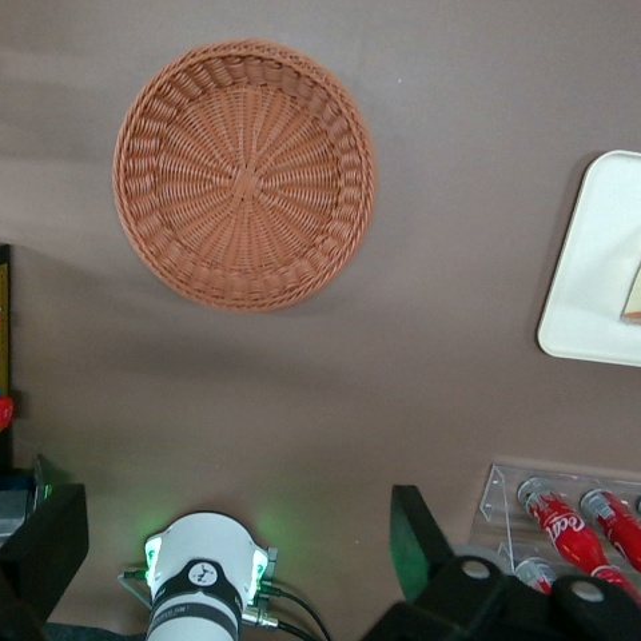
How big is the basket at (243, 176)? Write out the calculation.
Actual size ≈ 29.0 cm
Edge pixels: (244, 40), (244, 310)
Size in pixels = 310 - 40 = 270 px
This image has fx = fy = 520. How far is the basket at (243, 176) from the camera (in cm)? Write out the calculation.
Depth = focal length * actual size / size in pixels = 520 * 29.0 / 270 = 55.9 cm
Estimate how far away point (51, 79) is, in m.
0.593
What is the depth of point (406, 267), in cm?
66.5
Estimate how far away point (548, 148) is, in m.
0.619
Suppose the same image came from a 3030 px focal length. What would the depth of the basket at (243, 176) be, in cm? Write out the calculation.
Depth = focal length * actual size / size in pixels = 3030 * 29.0 / 270 = 325.4 cm
